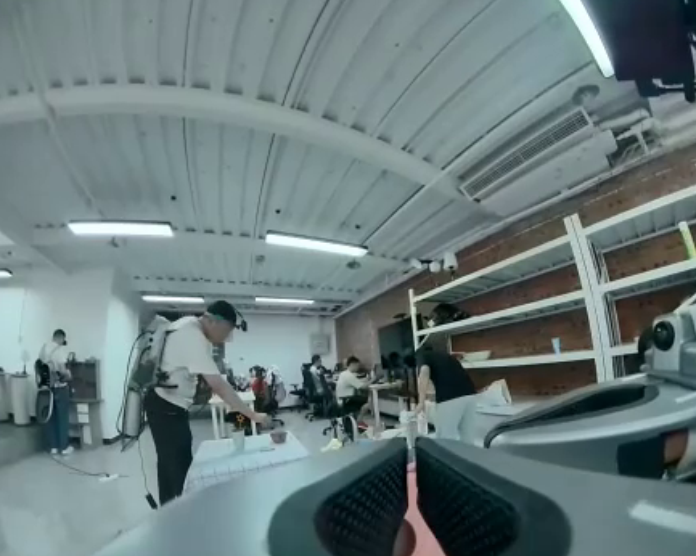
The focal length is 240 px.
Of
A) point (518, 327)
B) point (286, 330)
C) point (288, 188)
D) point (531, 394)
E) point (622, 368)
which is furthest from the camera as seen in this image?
point (286, 330)

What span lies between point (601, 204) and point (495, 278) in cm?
127.2

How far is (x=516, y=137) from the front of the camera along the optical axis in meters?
1.630

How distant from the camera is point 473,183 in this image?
2.058 m

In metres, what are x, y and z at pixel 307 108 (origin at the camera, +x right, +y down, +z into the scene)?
(-0.343, -1.257, 1.707)

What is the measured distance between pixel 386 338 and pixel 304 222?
2.085 m

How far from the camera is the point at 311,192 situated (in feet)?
8.601

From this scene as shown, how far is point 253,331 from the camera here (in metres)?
5.624

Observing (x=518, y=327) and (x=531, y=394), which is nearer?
(x=531, y=394)

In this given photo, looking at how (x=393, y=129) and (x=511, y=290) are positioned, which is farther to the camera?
(x=511, y=290)

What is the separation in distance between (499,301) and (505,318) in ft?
1.117

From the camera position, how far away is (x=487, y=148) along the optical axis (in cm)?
185.7

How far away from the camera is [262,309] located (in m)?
5.865

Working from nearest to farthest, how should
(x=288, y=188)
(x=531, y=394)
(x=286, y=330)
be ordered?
(x=531, y=394)
(x=288, y=188)
(x=286, y=330)

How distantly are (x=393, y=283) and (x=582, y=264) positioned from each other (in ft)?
10.872

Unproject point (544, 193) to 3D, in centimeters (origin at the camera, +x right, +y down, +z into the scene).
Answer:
(183.4, -91.4, 185.6)

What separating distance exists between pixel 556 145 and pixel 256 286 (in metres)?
5.261

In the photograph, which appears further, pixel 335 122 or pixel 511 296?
pixel 511 296

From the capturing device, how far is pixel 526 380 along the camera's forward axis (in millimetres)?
1872

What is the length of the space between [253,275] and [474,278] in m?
4.014

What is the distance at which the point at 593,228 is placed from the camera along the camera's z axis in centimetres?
113.3

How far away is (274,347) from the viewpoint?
18.565 ft

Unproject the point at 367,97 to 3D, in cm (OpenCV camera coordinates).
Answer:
(7.7, -130.8, 160.2)
